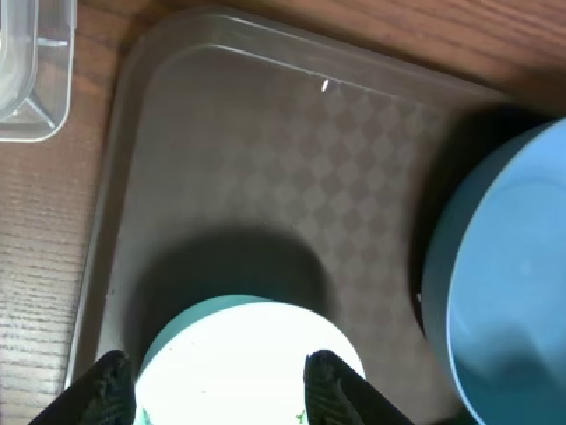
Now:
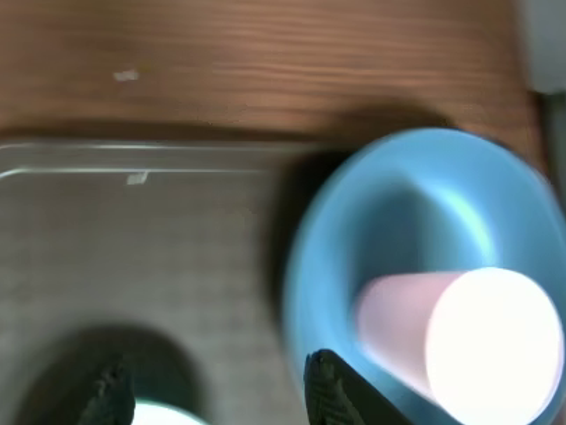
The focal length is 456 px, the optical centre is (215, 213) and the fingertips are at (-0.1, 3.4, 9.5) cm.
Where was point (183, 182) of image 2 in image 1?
[366, 101]
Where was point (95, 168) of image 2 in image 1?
[288, 63]
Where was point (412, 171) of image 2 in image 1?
out of view
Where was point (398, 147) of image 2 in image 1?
out of view
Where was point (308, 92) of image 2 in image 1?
[503, 38]
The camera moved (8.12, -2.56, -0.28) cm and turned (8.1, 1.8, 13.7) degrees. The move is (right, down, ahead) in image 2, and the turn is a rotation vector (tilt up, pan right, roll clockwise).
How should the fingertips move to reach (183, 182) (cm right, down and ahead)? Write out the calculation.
Match in image 1: (366, 101)
Lens distortion: small
With the camera's turn undone = (366, 101) rotated by (-8.1, -1.8, -13.7) degrees = (324, 138)
Parallax in x = 324 − 183 = 141 px
Pixels from centre = 324 − 215 = 109 px
Depth = (focal length × move right − pixels from centre × move ahead) / parallax = (456 × 8.12 − 109 × (-0.28)) / 141 = (3702.72 − (-30.52)) / 141 = 3733.24 / 141 = 26.5 cm
Right of the camera = (x − centre x) × depth / focal length = (183 − 215) × 26.5 / 456 = -1.9 cm
Down from the camera = (y − centre y) × depth / focal length = (182 − 213) × 26.5 / 456 = -1.8 cm
Offset = (right, down, depth) − fingertips = (-1.9, -1.8, 26.5) − (-0.1, 3.4, 9.5) = (-1.8, -5.2, 17.0) cm
Between the fingers? no
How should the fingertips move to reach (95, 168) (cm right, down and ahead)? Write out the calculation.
Match in image 1: (288, 63)
Lens distortion: small
With the camera's turn undone = (288, 63) rotated by (-8.1, -1.8, -13.7) degrees = (243, 121)
Parallax in x = 243 − 95 = 148 px
Pixels from centre = 243 − 215 = 28 px
Depth = (focal length × move right − pixels from centre × move ahead) / parallax = (456 × 8.12 − 28 × (-0.28)) / 148 = (3702.72 − (-7.84)) / 148 = 3710.56 / 148 = 25.1 cm
Right of the camera = (x − centre x) × depth / focal length = (95 − 215) × 25.1 / 456 = -6.6 cm
Down from the camera = (y − centre y) × depth / focal length = (168 − 213) × 25.1 / 456 = -2.5 cm
Offset = (right, down, depth) − fingertips = (-6.6, -2.5, 25.1) − (-0.1, 3.4, 9.5) = (-6.5, -5.9, 15.6) cm
Between the fingers? no
